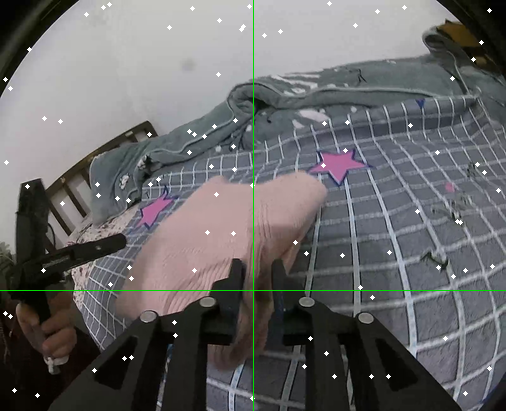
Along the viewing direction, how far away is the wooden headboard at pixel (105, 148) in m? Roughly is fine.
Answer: roughly 0.80 meters
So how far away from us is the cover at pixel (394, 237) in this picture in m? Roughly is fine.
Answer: roughly 0.16 meters
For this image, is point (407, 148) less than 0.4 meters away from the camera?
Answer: yes
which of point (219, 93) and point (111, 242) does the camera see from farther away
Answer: point (219, 93)
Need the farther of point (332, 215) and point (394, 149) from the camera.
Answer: point (394, 149)
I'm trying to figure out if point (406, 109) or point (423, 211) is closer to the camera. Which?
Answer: point (423, 211)
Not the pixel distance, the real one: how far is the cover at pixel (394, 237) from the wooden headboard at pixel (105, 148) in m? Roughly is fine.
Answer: roughly 1.24 meters
